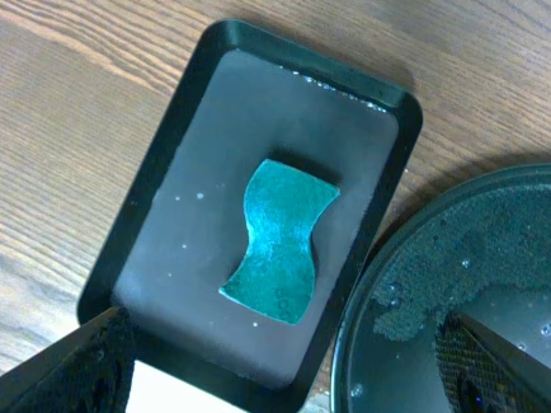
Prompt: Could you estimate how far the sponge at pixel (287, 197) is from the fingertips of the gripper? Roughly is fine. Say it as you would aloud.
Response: two hundred thirty-one millimetres

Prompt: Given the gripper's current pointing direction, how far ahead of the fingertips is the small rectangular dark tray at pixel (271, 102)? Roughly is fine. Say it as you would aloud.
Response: two hundred eighty-six millimetres

